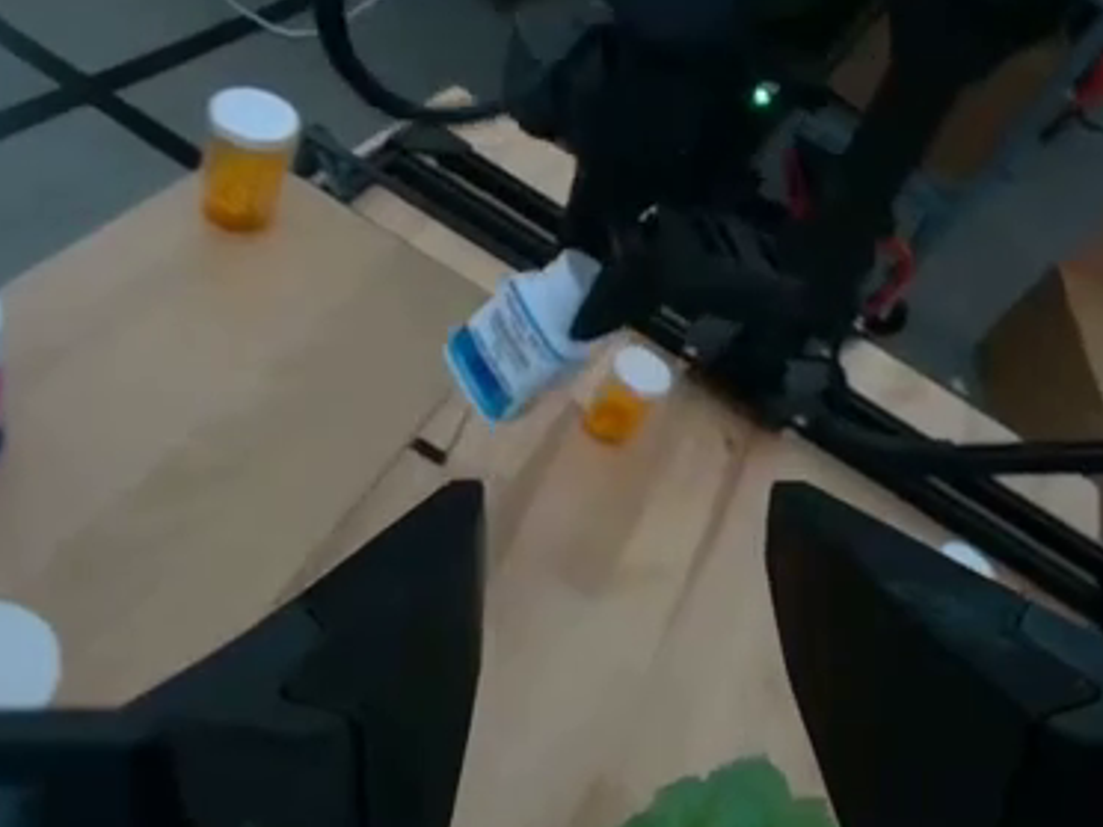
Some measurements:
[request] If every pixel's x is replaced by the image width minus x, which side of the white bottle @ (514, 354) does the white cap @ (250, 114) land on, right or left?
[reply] right
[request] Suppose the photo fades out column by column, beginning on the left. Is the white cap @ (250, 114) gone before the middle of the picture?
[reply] yes
